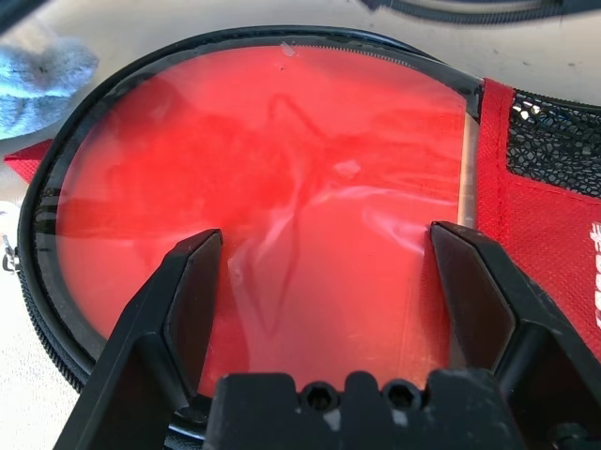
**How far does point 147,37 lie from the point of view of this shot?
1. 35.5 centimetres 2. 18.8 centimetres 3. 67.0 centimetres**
2.

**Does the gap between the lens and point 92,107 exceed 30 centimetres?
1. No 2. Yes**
1.

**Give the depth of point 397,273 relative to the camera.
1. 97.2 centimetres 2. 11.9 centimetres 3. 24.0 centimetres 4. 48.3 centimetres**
2.

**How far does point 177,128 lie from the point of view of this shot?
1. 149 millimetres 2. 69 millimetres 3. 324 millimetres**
1.

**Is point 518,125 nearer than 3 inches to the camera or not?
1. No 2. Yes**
1.

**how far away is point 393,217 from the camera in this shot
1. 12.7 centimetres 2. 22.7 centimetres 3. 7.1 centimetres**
1.

